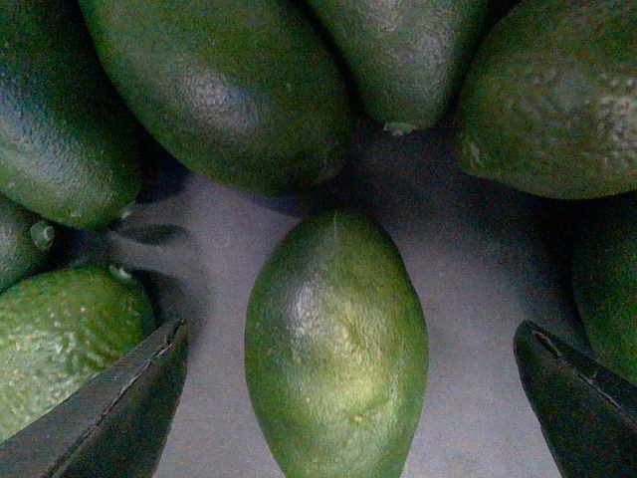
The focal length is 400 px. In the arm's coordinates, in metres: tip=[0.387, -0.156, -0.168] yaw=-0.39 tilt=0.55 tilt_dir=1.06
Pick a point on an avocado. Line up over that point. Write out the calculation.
Avocado: pixel (336, 344)
Going straight down, the gripper lands at: (347, 329)
Error right in the picture ≈ -0.003 m
Error up in the picture ≈ -0.004 m
Picture right, in the arm's axes = (cos(yaw), sin(yaw)) = (cos(-0.39), sin(-0.39)) = (0.925, -0.380)
Picture up, in the arm's axes = (-sin(yaw), cos(yaw)) = (0.380, 0.925)
Move = error right × picture right + error up × picture up = -0.003 × (0.925, -0.380) + (-0.004) × (0.380, 0.925) = (-0.004, -0.003) m
Target = tip + move = (0.387, -0.156) + (-0.004, -0.003) = (0.383, -0.159) m
Length of the move = √((-0.004)² + (-0.003)²) = 0.005 m
Lined up before moving (within 0.02 m)? 0.005 < 0.02, so yes
